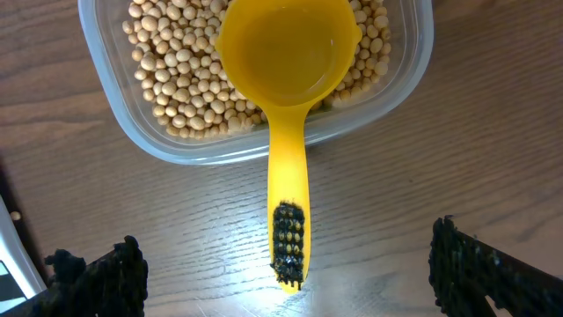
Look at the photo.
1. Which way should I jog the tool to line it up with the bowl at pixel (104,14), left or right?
Left.
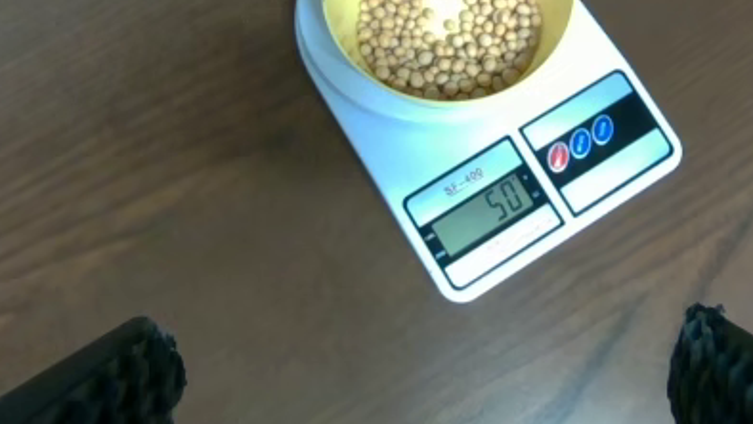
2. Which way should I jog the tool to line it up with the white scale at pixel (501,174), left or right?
Right.
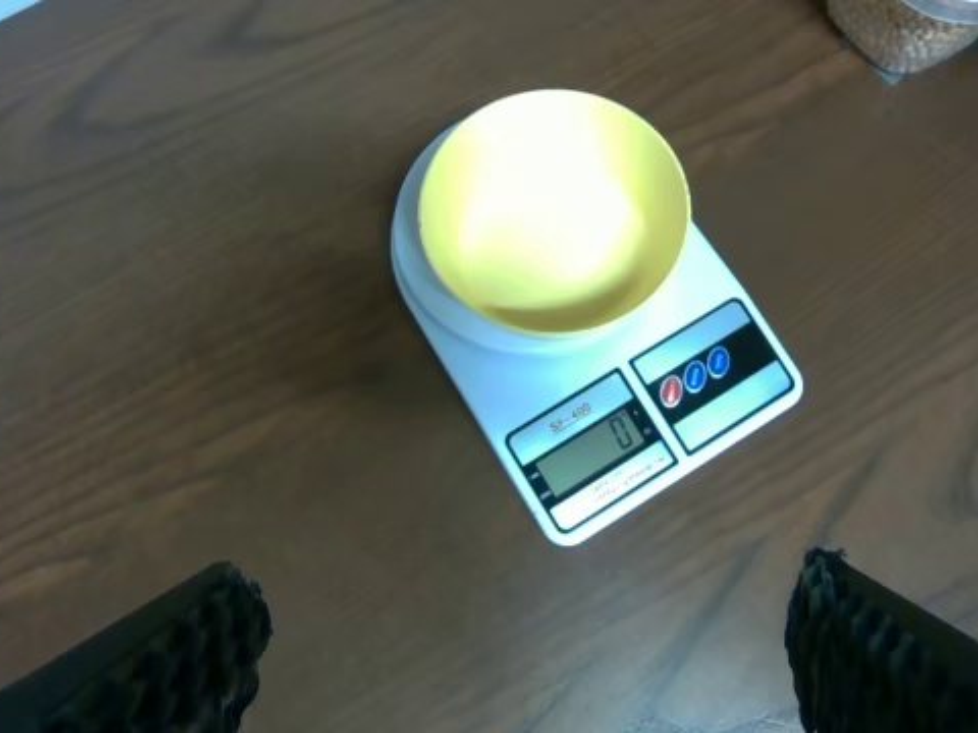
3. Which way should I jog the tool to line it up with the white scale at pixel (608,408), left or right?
Right.
